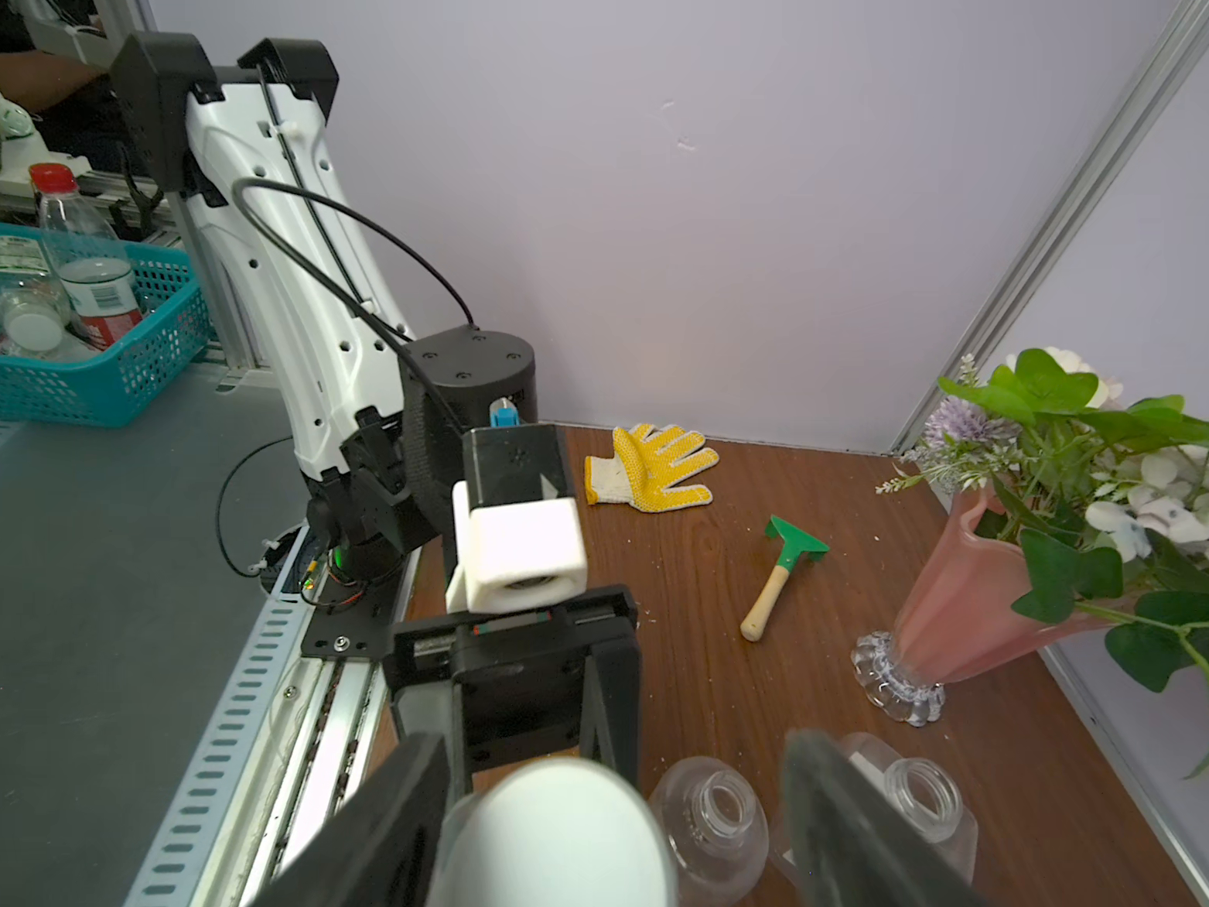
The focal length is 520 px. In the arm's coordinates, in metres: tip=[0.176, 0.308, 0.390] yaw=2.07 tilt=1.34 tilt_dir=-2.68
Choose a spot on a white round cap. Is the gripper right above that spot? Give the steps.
White round cap: at (559, 855)
Spot straight below the gripper: (595, 764)
Error right in the image ≈ -0.005 m
Error up in the image ≈ -0.014 m
Image right, in the arm's axes = (cos(yaw), sin(yaw)) = (cos(2.07), sin(2.07)) = (-0.479, 0.878)
Image up, in the arm's axes = (-sin(yaw), cos(yaw)) = (-0.878, -0.479)
Move = error right × image right + error up × image up = -0.005 × (-0.479, 0.878) + (-0.014) × (-0.878, -0.479) = (0.015, 0.002) m
Target = tip + move = (0.176, 0.308) + (0.015, 0.002) = (0.191, 0.310) m
Distance to move = √(0.015² + 0.002²) = 0.015 m
Lined up (within 0.02 m)? 0.015 < 0.02, so yes
